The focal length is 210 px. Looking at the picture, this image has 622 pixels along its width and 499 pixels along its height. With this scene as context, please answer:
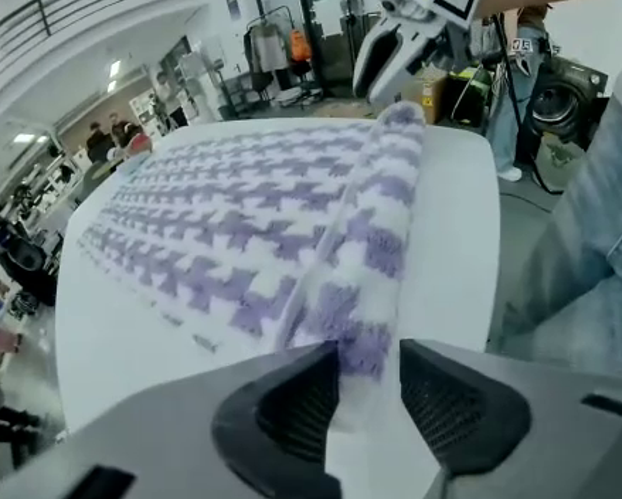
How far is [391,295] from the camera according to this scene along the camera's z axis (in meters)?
0.13

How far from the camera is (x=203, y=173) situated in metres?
0.31

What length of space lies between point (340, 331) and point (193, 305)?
0.361ft

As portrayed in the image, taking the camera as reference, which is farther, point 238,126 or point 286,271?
point 238,126

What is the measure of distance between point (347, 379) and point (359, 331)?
0.03 m

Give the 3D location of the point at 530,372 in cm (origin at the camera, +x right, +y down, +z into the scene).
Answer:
(7.0, 4.4, 4.3)

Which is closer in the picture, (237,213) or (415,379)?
(415,379)

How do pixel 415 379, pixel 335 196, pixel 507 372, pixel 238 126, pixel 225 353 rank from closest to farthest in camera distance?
pixel 507 372 → pixel 415 379 → pixel 225 353 → pixel 335 196 → pixel 238 126

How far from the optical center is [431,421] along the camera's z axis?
7.5 cm

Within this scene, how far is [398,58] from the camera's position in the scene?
0.547 ft

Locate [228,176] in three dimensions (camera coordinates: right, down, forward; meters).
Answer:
(-0.109, -0.093, 0.276)

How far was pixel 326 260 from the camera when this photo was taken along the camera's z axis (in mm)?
147

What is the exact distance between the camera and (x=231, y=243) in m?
0.18

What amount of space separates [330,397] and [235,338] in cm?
6.7

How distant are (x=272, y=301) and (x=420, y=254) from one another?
107 millimetres

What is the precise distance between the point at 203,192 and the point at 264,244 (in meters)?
0.15

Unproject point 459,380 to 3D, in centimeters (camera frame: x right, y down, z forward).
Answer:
(4.8, 4.7, 5.6)

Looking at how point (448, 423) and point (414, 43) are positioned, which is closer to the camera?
point (448, 423)

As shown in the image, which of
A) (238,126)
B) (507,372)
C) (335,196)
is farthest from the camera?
(238,126)

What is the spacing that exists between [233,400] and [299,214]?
5.62 inches

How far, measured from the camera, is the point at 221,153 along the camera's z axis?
34.4cm

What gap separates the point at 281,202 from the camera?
0.20 meters

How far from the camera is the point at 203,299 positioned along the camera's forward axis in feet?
0.52
